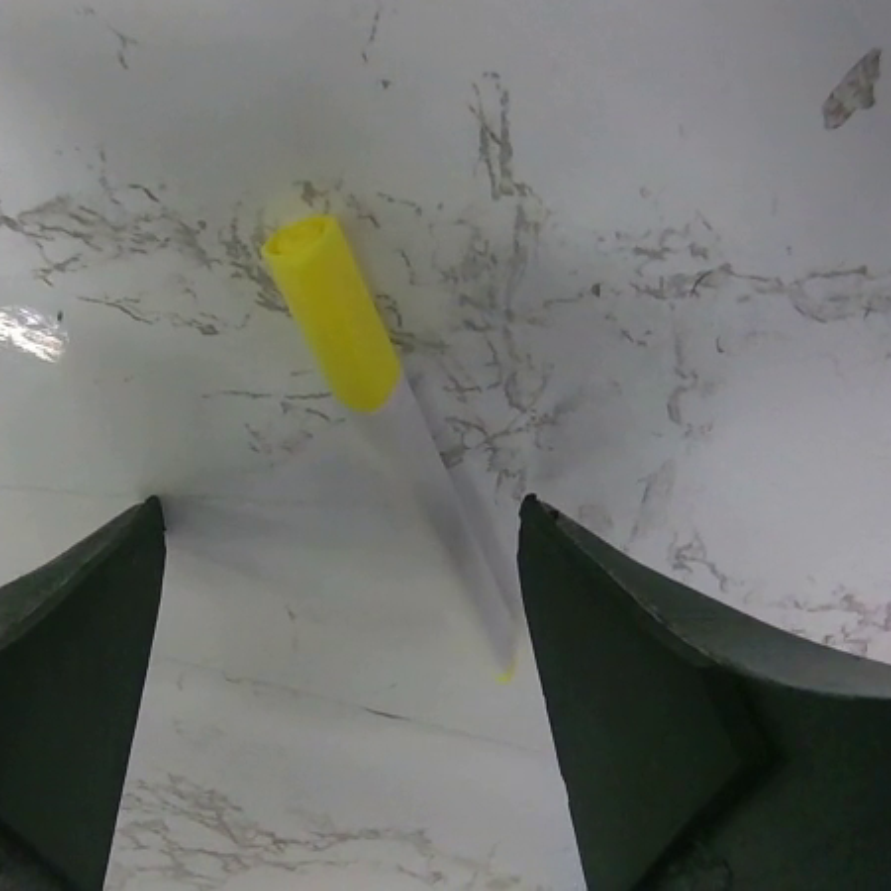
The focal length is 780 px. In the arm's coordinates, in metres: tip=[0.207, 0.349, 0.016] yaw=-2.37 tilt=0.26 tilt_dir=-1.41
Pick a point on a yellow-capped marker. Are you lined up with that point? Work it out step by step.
Yellow-capped marker: pixel (309, 258)
Where the gripper would land: (333, 500)
Offset right in the picture ≈ -0.004 m
Offset up in the picture ≈ 0.057 m
Picture right, in the arm's axes = (cos(yaw), sin(yaw)) = (cos(-2.37), sin(-2.37)) = (-0.717, -0.697)
Picture up, in the arm's axes = (-sin(yaw), cos(yaw)) = (0.697, -0.717)
Move = offset right × picture right + offset up × picture up = -0.004 × (-0.717, -0.697) + 0.057 × (0.697, -0.717) = (0.043, -0.038) m
New position = tip + move = (0.207, 0.349) + (0.043, -0.038) = (0.250, 0.311) m
Length of the move = √(0.043² + (-0.038)²) = 0.057 m
Lined up (within 0.02 m)? 0.057 ≥ 0.02, so no
